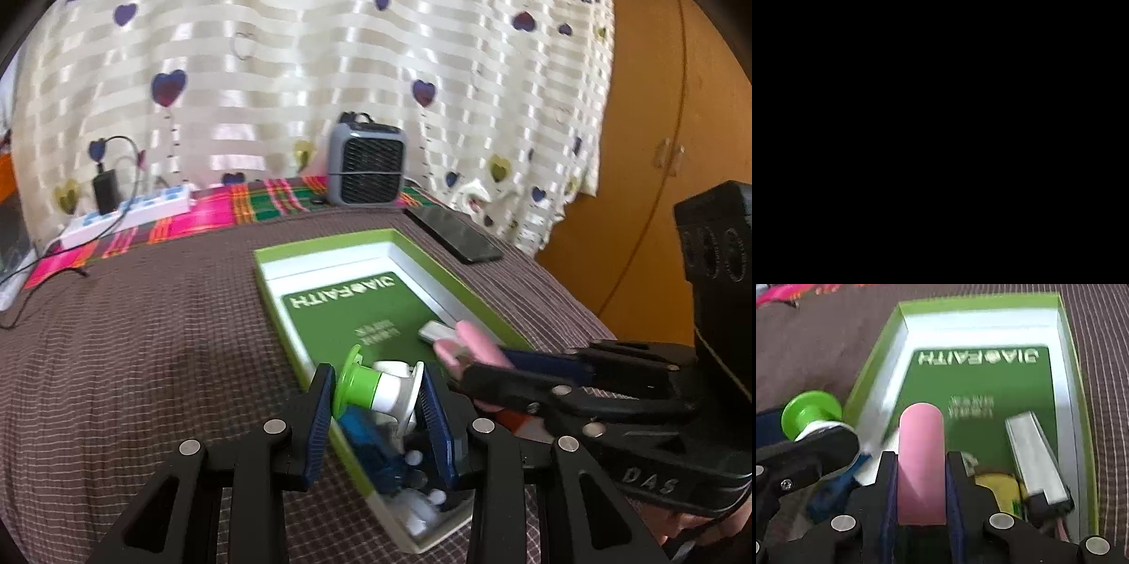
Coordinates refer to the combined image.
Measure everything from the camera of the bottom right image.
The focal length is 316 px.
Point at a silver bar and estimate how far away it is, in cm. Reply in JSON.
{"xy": [1034, 453], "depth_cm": 15.8}
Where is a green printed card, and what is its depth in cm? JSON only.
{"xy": [981, 381], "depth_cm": 23.7}
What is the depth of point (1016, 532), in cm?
7.3
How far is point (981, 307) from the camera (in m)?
0.27
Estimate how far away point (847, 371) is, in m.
0.29
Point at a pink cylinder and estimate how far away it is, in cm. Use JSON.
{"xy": [920, 448], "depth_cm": 11.6}
